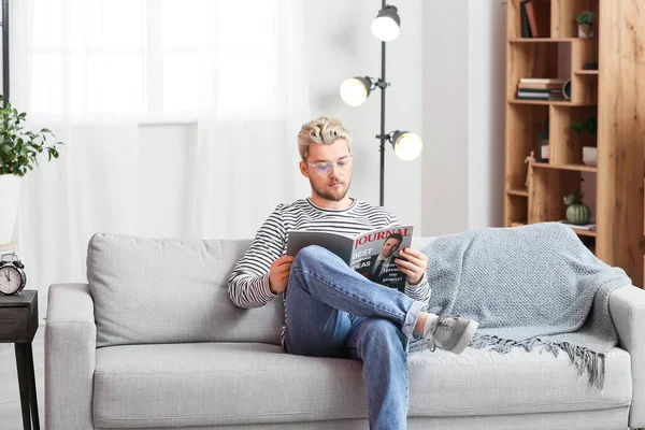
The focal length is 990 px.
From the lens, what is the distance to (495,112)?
5.34 m

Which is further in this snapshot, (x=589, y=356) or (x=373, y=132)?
(x=373, y=132)

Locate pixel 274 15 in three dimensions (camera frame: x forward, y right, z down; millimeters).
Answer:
(5246, -255, -1062)

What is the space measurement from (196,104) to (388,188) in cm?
121

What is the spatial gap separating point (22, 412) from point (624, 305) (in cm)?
190

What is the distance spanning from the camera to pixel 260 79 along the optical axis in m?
5.29

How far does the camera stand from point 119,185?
16.7 ft

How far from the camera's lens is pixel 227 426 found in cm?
269

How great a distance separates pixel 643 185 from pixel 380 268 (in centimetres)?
226

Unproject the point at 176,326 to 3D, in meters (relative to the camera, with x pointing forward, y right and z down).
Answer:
(3.00, -0.44, 0.34)

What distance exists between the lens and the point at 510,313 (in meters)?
3.11

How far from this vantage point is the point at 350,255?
2.71 metres

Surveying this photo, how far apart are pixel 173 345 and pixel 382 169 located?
251 centimetres

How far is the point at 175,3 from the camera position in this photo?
16.8 feet

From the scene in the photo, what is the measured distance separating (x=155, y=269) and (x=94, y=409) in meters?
0.54

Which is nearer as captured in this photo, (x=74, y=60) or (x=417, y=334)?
(x=417, y=334)

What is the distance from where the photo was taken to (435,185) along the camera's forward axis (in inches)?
218

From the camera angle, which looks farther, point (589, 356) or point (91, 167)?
point (91, 167)

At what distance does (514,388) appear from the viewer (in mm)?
2773

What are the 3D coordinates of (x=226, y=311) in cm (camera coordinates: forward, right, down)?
(302, -30, 30)

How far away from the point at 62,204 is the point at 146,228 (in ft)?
1.49
